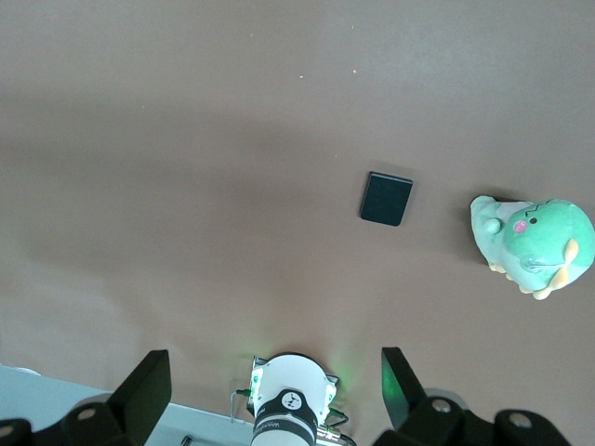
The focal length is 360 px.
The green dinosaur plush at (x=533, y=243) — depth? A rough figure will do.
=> 0.45 m
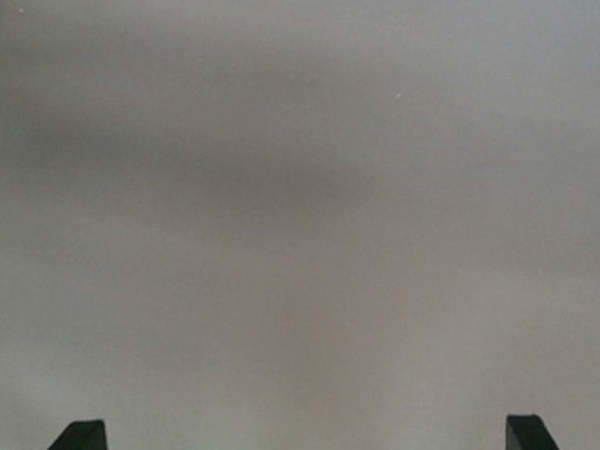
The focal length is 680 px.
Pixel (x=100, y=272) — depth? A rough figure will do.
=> 0.69 m
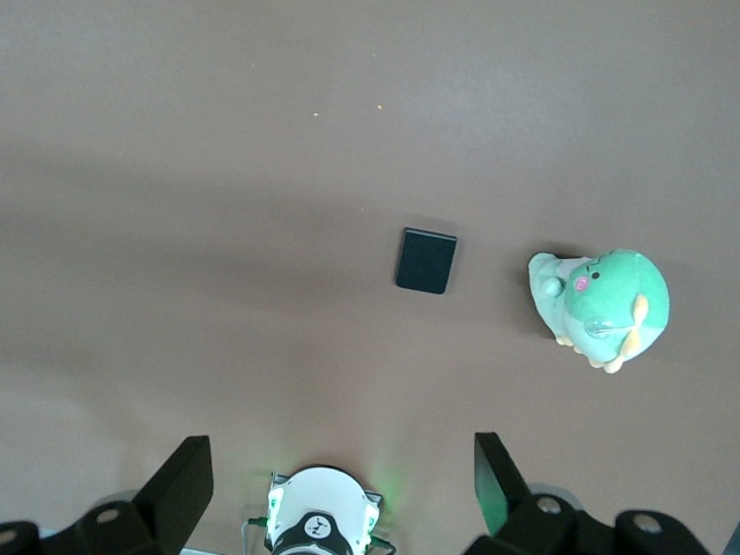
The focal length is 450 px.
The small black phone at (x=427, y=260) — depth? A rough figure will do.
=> 0.63 m
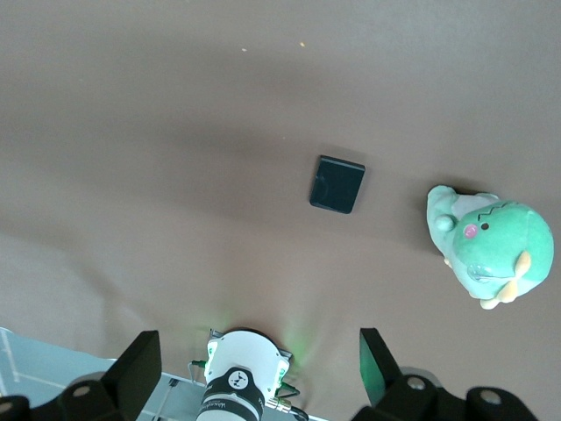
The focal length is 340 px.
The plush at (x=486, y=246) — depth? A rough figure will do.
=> 0.38 m
